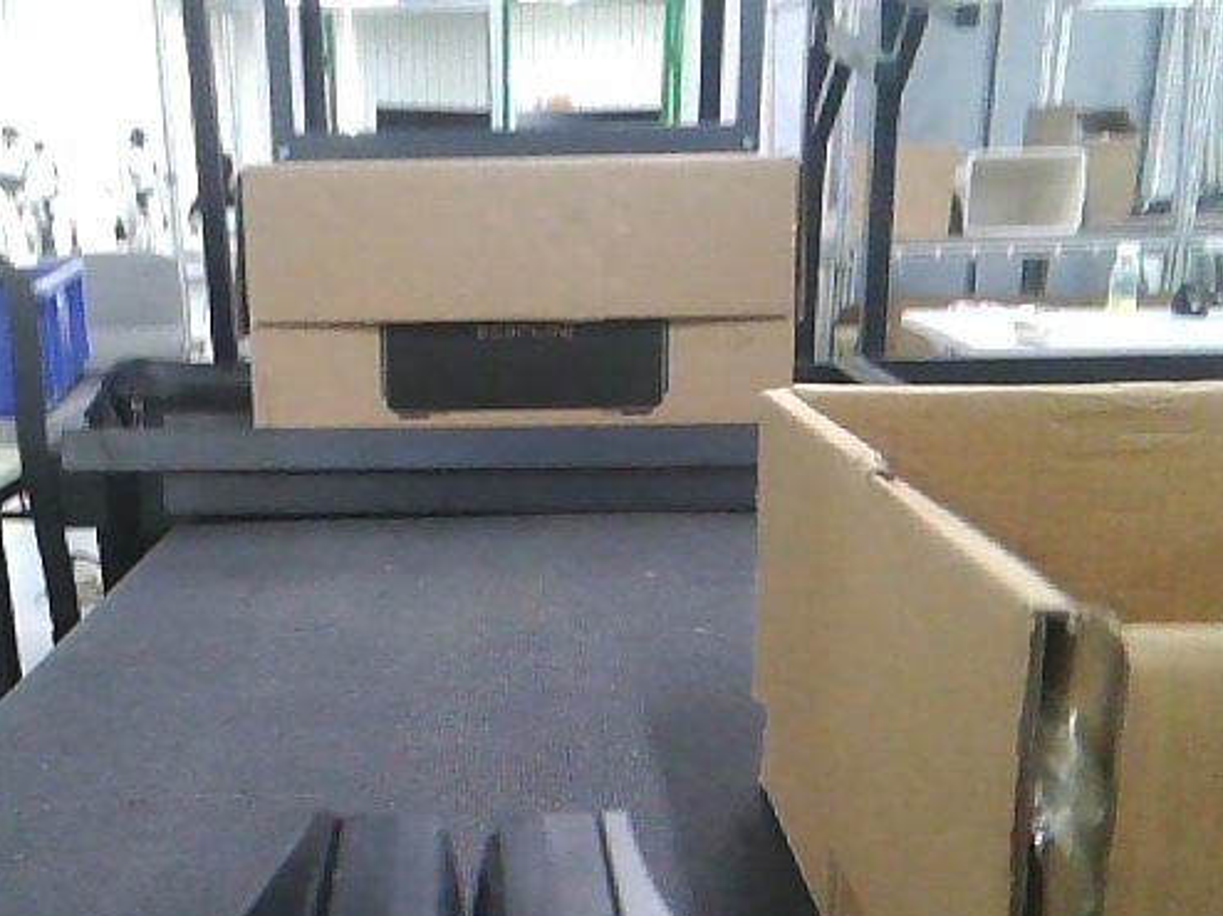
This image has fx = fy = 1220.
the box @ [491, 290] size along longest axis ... 44.2 cm
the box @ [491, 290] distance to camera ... 99.8 cm
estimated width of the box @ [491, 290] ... 21.1 cm
